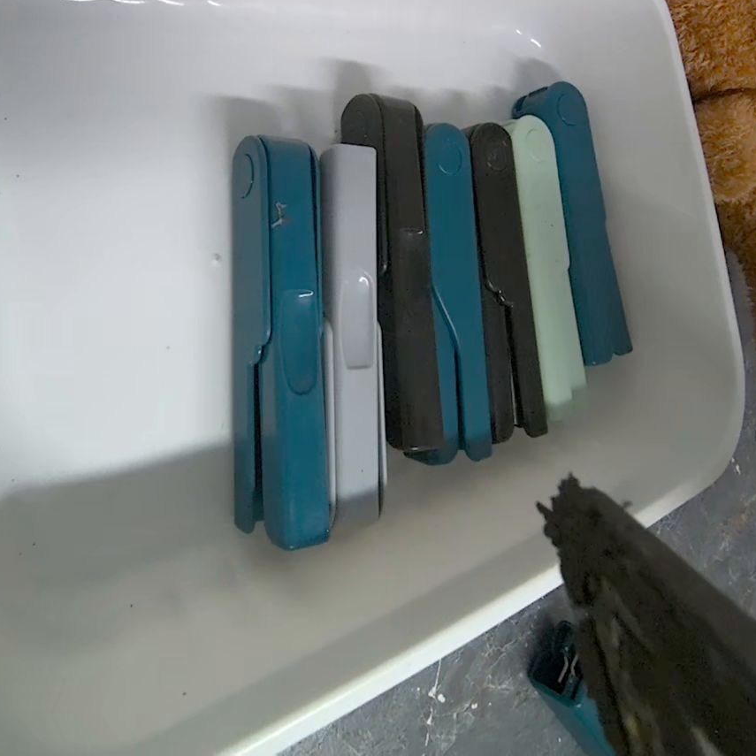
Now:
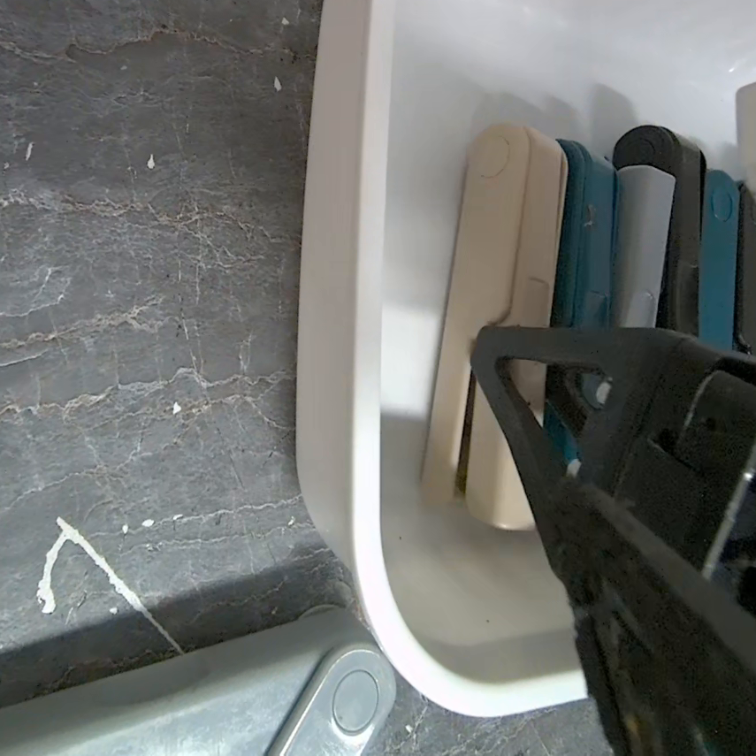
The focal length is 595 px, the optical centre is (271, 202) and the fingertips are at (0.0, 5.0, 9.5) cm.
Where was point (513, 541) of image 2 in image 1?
[309, 551]
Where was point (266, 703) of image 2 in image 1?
out of view
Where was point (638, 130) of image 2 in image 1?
[353, 103]
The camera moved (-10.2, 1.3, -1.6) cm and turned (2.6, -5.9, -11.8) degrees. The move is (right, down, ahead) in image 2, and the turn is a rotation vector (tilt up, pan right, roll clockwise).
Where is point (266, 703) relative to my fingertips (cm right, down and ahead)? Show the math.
In image 1: out of view, so can't triangulate
Depth by eye ≈ 18.9 cm
Right of the camera ≈ -0.1 cm
Down from the camera ≈ 15.0 cm
From the fingertips = (right, down, depth) − fingertips = (-0.1, 15.0, 18.9) − (0.0, 5.0, 9.5) = (-0.1, 10.0, 9.4) cm
Would the fingertips close on that exact spot? no
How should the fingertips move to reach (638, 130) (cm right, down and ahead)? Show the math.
In image 1: (353, 103)
Lens distortion: small
Corrected for the turn = (353, 103) rotated by (-2.6, 5.9, 11.8) degrees = (432, 154)
Disparity in x = 432 − 638 = -206 px
Pixels from centre = 432 − 271 = 161 px
Depth = (focal length × move right − pixels from centre × move ahead) / disparity = (595 × (-10.2) − 161 × (-1.6)) / (-206) = (-6069 − (-257.6)) / (-206) = -5811.4 / (-206) = 28.2 cm
Right of the camera ≈ 17.5 cm
Down from the camera ≈ -3.2 cm
From the fingertips = (right, down, depth) − fingertips = (17.5, -3.2, 28.2) − (0.0, 5.0, 9.5) = (17.5, -8.2, 18.7) cm
Would the fingertips close on that exact spot? no
